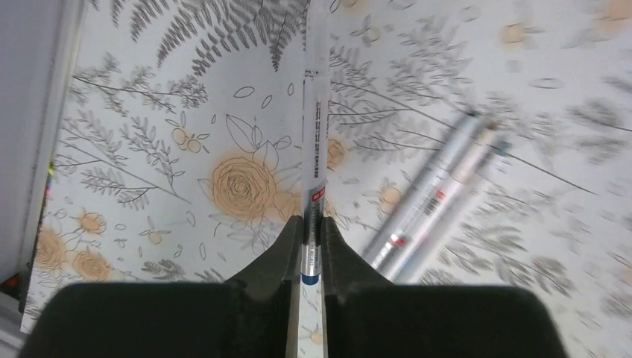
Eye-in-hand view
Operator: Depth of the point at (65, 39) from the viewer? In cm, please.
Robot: Around 18.3 centimeters.
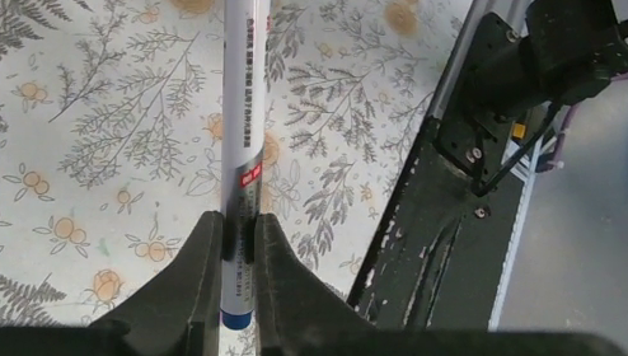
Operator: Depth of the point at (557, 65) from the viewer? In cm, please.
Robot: Around 45.9 centimeters.
